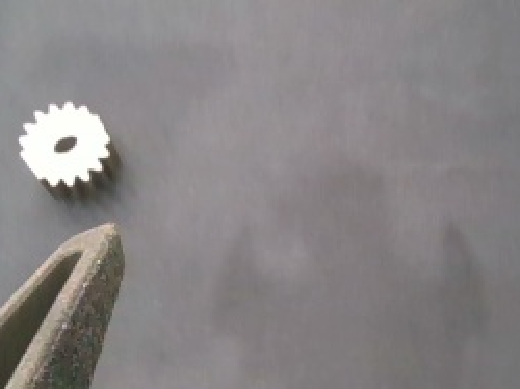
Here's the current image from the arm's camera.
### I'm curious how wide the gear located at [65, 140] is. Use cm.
Approximately 4.2 centimetres.

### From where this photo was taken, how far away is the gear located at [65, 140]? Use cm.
34.7 centimetres, roughly.

